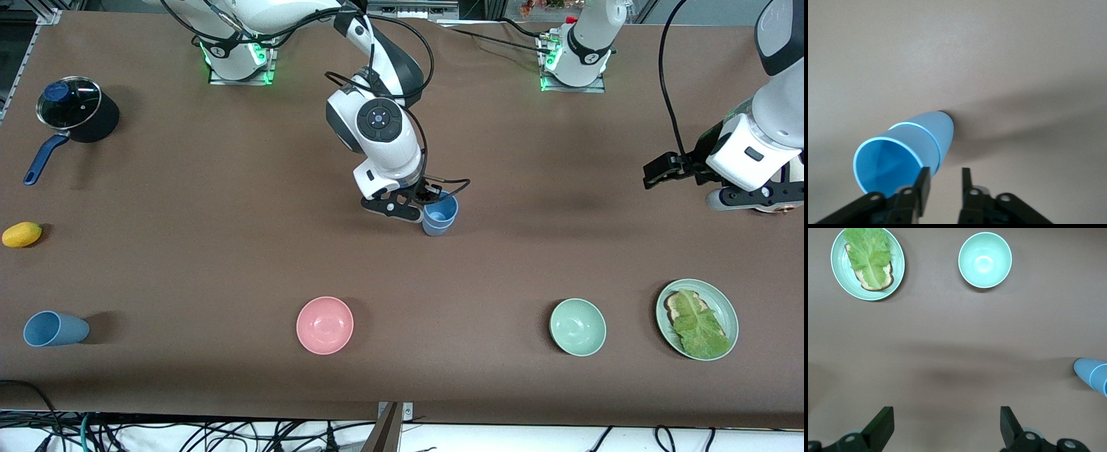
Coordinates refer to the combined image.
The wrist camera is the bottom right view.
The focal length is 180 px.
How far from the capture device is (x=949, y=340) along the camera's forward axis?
0.544 metres

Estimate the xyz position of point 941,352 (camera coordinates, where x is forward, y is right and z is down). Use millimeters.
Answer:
(551, -52, 31)

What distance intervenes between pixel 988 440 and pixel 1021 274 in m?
0.536

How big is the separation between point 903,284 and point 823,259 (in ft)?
0.769

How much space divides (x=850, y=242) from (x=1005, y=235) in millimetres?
411

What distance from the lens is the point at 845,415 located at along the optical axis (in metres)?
0.593

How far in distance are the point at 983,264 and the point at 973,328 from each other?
179 mm

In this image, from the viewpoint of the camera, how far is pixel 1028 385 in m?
0.567

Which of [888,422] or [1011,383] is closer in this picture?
[888,422]

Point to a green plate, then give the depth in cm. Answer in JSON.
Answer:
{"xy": [841, 279], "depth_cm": 49.7}

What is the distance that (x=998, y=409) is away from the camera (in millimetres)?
582

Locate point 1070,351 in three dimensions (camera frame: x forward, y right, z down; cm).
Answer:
(54.6, 33.8, 2.9)

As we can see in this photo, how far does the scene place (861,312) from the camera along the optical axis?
0.533 meters

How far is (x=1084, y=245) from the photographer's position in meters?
0.494

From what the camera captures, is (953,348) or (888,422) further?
(953,348)

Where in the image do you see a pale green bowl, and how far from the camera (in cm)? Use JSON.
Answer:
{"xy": [985, 259], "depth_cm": 49.2}

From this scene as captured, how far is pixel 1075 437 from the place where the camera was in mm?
597

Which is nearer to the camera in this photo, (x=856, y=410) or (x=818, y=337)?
(x=818, y=337)

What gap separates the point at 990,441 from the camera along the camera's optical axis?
0.603 meters
